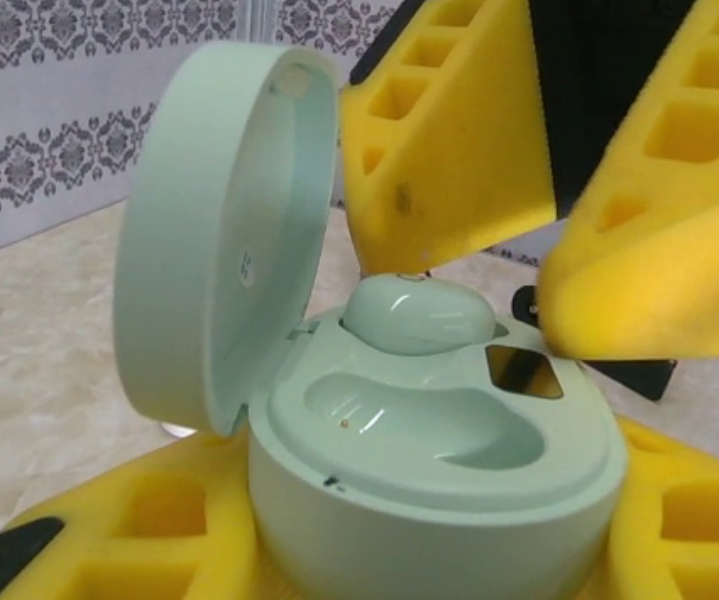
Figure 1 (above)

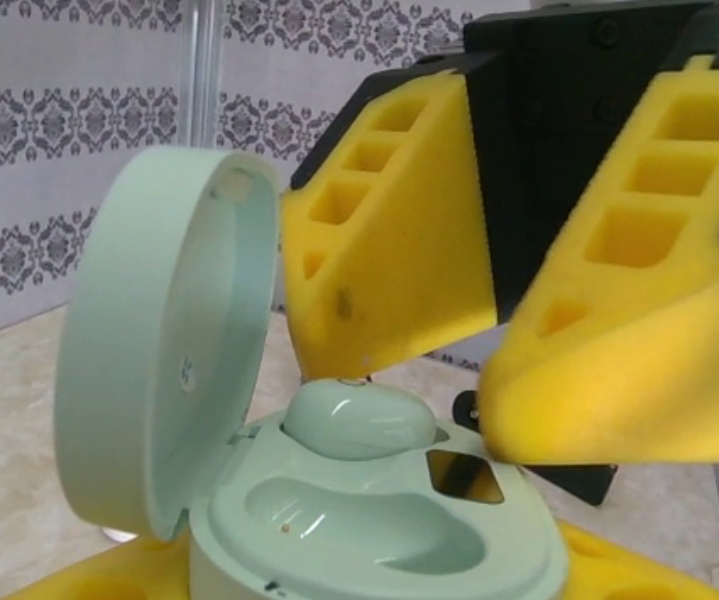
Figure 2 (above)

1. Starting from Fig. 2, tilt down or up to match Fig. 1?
down
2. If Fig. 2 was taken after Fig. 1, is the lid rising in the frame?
no
